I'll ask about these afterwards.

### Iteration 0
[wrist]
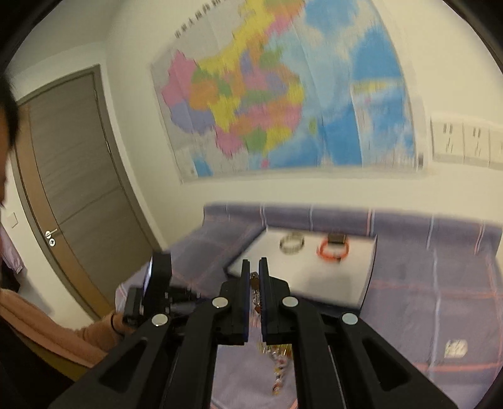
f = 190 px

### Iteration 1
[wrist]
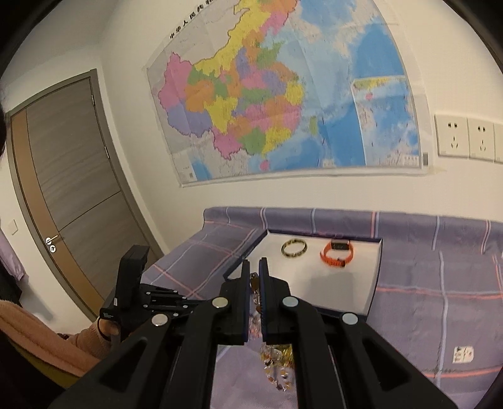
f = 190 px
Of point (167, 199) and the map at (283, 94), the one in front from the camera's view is the map at (283, 94).
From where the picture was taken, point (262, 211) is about 61 centimeters away.
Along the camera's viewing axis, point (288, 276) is 38 centimeters out.

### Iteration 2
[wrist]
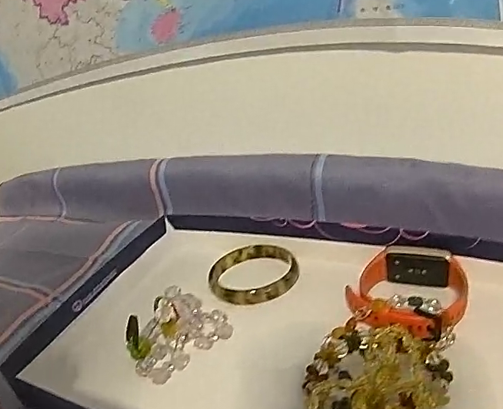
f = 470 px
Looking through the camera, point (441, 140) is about 34 centimeters away.
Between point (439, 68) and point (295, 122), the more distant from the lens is point (295, 122).

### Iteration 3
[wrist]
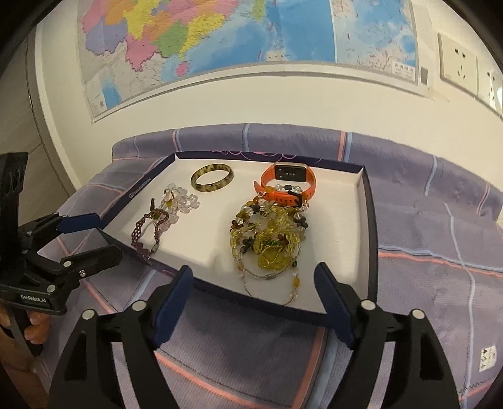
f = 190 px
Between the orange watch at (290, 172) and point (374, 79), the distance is 20 centimeters.

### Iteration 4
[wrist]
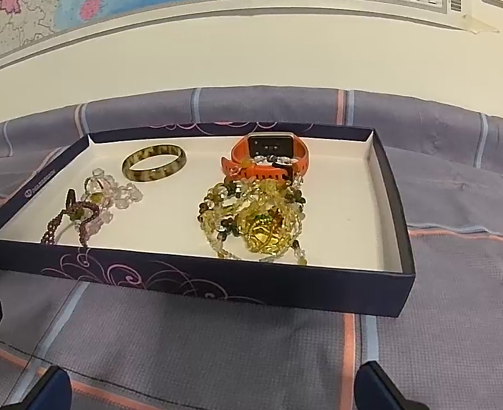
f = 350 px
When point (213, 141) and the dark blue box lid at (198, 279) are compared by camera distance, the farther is point (213, 141).
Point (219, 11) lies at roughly 35 centimeters from the camera.
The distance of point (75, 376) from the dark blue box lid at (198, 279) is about 8 centimeters.
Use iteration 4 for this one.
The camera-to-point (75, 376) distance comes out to 14 centimeters.
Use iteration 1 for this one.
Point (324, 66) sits 29 centimeters from the camera.
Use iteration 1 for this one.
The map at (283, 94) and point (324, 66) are 13 centimeters apart.
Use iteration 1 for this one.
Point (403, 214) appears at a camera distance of 34 centimeters.
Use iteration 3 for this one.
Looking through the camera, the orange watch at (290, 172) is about 23 centimeters away.
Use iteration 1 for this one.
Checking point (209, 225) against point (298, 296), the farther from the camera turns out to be point (209, 225).
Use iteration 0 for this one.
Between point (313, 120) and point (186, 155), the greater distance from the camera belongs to point (186, 155).
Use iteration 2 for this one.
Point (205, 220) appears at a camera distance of 36 centimeters.
